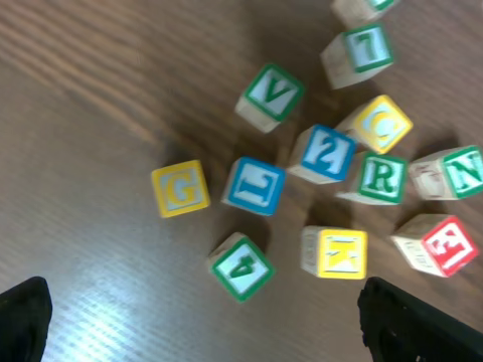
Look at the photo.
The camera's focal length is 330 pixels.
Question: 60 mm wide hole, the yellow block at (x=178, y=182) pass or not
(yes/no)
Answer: Yes.

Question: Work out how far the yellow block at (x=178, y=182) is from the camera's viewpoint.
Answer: 201 mm.

